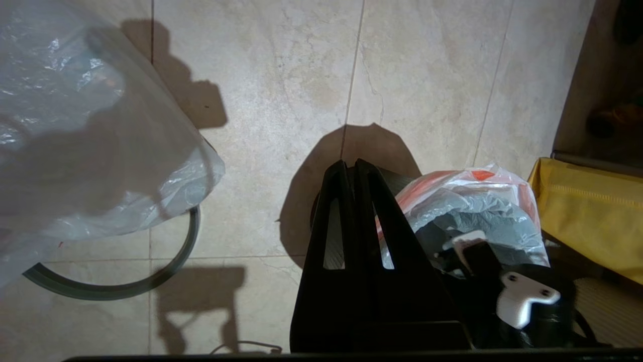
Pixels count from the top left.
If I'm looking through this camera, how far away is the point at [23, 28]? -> 13.0 in from the camera.
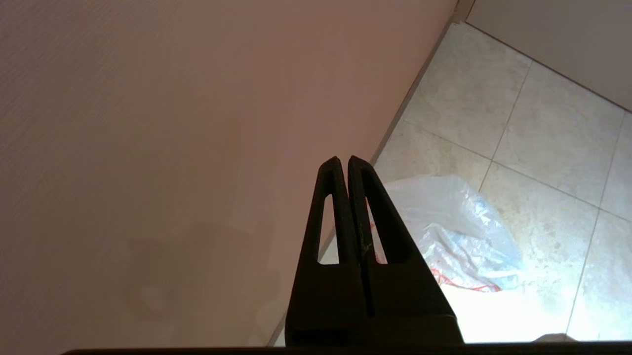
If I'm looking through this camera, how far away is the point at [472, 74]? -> 41.9 in from the camera.
